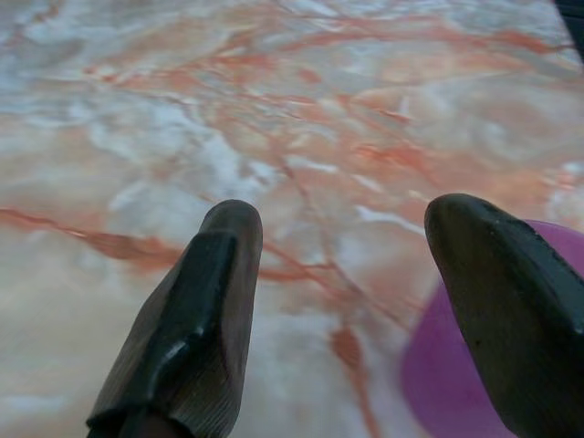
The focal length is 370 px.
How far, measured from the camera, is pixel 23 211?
23.1cm

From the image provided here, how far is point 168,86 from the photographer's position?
12.88 inches

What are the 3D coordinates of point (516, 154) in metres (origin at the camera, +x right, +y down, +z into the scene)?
(0.177, -0.049, 0.291)

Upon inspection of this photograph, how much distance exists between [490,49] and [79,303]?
18.02 inches

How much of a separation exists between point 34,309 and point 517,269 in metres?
0.217

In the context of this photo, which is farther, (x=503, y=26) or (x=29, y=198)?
(x=503, y=26)

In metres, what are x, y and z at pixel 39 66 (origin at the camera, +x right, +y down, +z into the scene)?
(-0.232, -0.139, 0.340)

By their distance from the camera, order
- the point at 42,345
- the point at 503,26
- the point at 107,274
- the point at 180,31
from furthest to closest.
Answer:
1. the point at 503,26
2. the point at 180,31
3. the point at 107,274
4. the point at 42,345

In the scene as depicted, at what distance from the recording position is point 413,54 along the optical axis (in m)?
0.390

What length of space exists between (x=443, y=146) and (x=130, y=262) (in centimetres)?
24.2

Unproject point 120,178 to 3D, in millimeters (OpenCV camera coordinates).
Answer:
(-116, -26, 252)

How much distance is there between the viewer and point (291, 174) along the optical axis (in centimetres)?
26.2

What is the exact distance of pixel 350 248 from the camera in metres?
0.224

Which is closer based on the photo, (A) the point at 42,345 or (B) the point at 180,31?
(A) the point at 42,345

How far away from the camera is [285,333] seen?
18.9cm

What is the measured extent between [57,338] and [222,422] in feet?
0.518

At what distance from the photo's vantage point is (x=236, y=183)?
0.254 meters

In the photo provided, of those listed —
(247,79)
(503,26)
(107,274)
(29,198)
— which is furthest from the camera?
(503,26)

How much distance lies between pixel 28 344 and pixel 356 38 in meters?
0.398

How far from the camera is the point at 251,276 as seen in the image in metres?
0.079

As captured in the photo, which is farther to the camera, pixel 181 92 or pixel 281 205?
pixel 181 92

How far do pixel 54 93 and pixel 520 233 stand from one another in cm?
36.1

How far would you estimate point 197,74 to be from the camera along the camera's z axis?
0.343m
